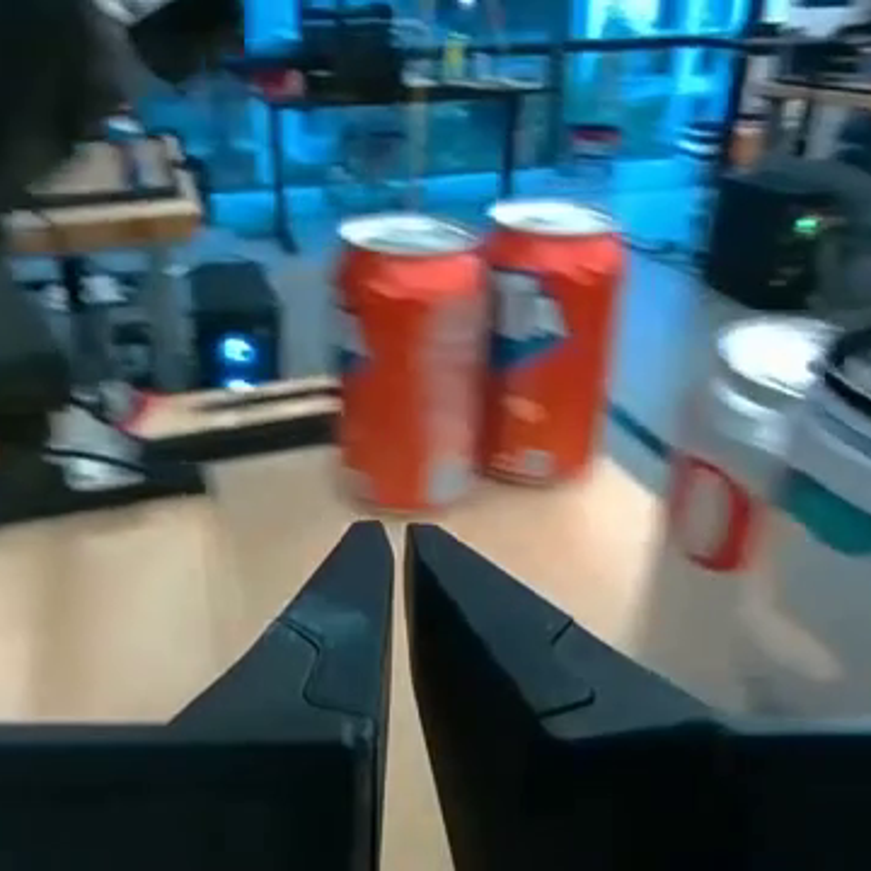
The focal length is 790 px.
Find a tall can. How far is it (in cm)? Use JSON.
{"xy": [407, 269], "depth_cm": 30.0}
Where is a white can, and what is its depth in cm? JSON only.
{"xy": [731, 434], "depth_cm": 19.3}
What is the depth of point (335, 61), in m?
4.067
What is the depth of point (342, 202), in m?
4.391
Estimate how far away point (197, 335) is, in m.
2.099
